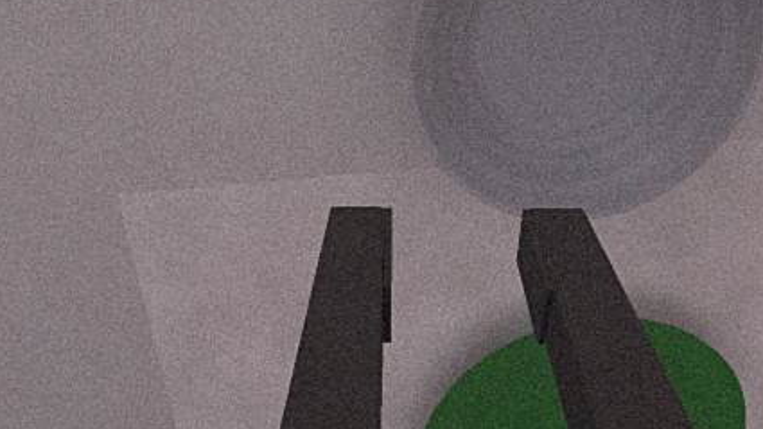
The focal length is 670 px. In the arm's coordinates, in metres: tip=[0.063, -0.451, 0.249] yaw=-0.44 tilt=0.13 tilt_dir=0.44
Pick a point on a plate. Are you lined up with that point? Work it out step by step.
Plate: at (526, 428)
Going straight down, the gripper lands at: (382, 3)
Error right in the picture ≈ 0.081 m
Error up in the picture ≈ -0.236 m
Picture right, in the arm's axes = (cos(yaw), sin(yaw)) = (cos(-0.44), sin(-0.44)) = (0.905, -0.426)
Picture up, in the arm's axes = (-sin(yaw), cos(yaw)) = (0.426, 0.905)
Move = error right × picture right + error up × picture up = 0.081 × (0.905, -0.426) + (-0.236) × (0.426, 0.905) = (-0.027, -0.248) m
Goal = tip + move = (0.063, -0.451) + (-0.027, -0.248) = (0.036, -0.699) m
Distance to move = √((-0.027)² + (-0.248)²) = 0.249 m
Lined up (within 0.02 m)? 0.249 ≥ 0.02, so no
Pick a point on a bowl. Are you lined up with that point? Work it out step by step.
Bowl: at (587, 38)
Going straight down, the gripper lands at: (382, 3)
Error right in the picture ≈ 0.088 m
Error up in the picture ≈ -0.015 m
Picture right, in the arm's axes = (cos(yaw), sin(yaw)) = (cos(-0.44), sin(-0.44)) = (0.905, -0.426)
Picture up, in the arm's axes = (-sin(yaw), cos(yaw)) = (0.426, 0.905)
Move = error right × picture right + error up × picture up = 0.088 × (0.905, -0.426) + (-0.015) × (0.426, 0.905) = (0.073, -0.051) m
Goal = tip + move = (0.063, -0.451) + (0.073, -0.051) = (0.136, -0.502) m
Distance to move = √(0.073² + (-0.051)²) = 0.089 m
Lined up (within 0.02 m)? 0.089 ≥ 0.02, so no
